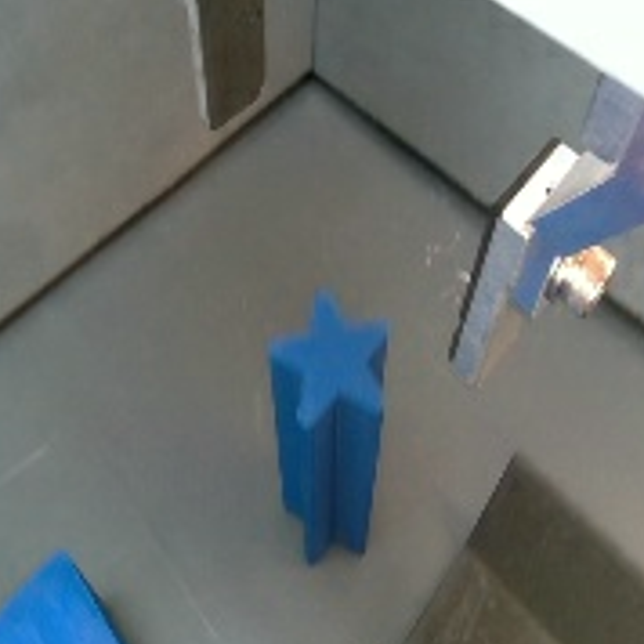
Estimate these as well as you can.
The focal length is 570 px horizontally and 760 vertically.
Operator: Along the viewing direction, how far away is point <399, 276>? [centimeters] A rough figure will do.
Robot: 35
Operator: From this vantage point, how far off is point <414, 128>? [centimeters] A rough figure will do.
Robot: 39
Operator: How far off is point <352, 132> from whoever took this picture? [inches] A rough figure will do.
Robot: 16
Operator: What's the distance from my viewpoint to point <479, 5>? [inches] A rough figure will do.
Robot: 14
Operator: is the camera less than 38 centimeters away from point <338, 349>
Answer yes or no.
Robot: Yes.
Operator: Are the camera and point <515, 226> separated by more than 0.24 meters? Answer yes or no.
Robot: No.
